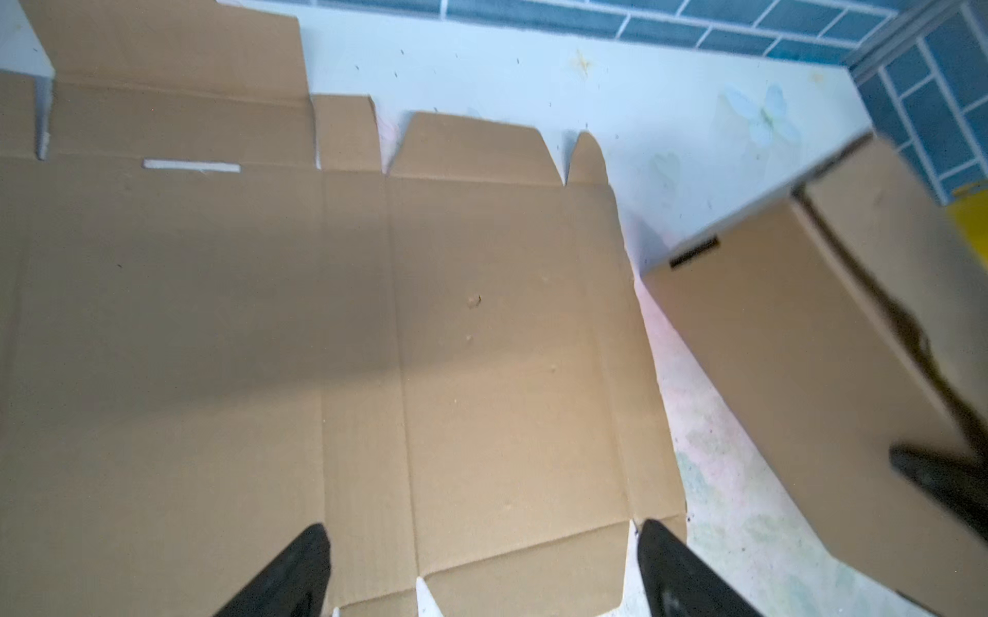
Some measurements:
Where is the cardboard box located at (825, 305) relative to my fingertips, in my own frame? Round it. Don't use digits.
Right by twenty centimetres, up by one centimetre, forward by thirteen centimetres

